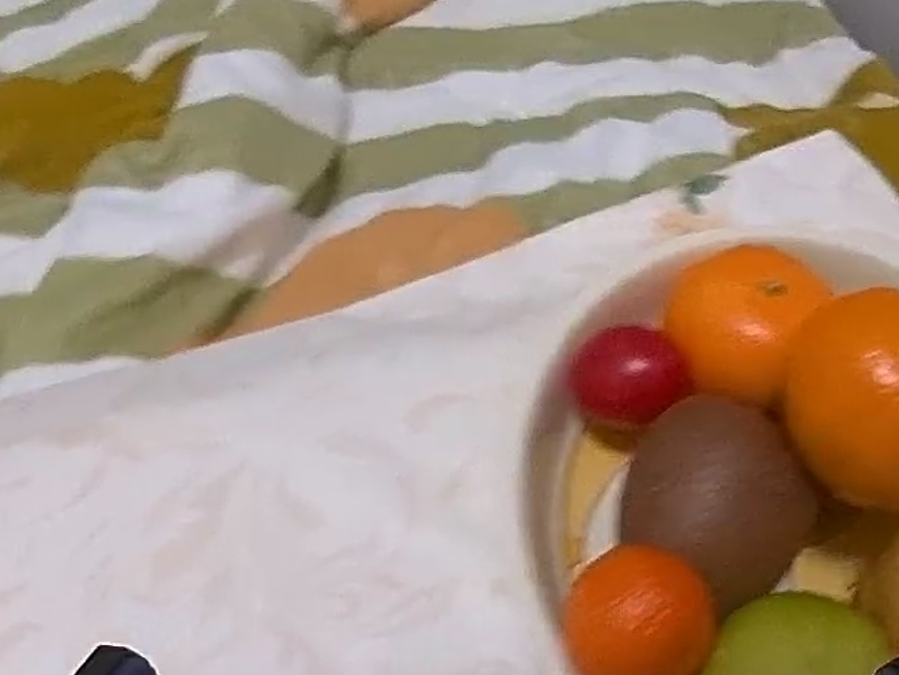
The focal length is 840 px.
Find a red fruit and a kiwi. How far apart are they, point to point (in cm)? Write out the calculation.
Red fruit: pixel (630, 374), depth ≈ 22.8 cm
Kiwi: pixel (721, 490), depth ≈ 20.5 cm
Offset in the image plane ≈ 3.6 cm
Depth offset = 22.8 - 20.5 = 2.3 cm
Total distance = √(offset in the image plane² + depth offset²) = √(3.6² + 2.3²) = 4.3 cm
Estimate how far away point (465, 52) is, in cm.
65.7
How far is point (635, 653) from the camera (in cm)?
17.6
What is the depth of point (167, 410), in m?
0.254
